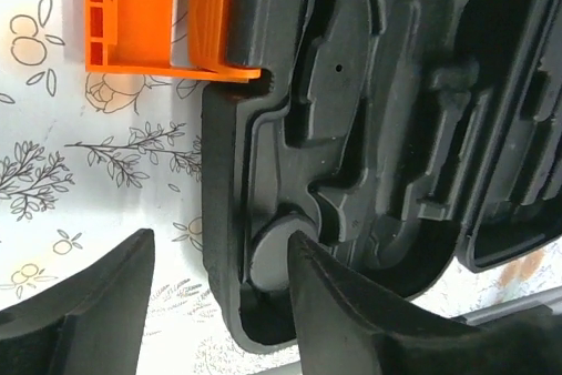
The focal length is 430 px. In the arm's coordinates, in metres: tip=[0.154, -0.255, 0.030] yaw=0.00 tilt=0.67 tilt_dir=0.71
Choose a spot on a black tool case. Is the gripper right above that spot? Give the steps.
Black tool case: pixel (406, 131)
Going straight down, the gripper lands at: (218, 240)
Error right in the picture ≈ 0.103 m
Error up in the picture ≈ 0.020 m
Picture right, in the arm's axes = (cos(yaw), sin(yaw)) = (cos(0.00), sin(0.00)) = (1.000, 0.000)
Picture up, in the arm's axes = (-sin(yaw), cos(yaw)) = (0.000, 1.000)
Move = error right · picture right + error up · picture up = 0.103 · (1.000, 0.000) + 0.020 · (0.000, 1.000) = (0.103, 0.020) m
New position = tip + move = (0.154, -0.255) + (0.103, 0.020) = (0.257, -0.235) m
Length of the move = √(0.103² + 0.020²) = 0.105 m
Lined up (within 0.02 m)? 0.105 ≥ 0.02, so no
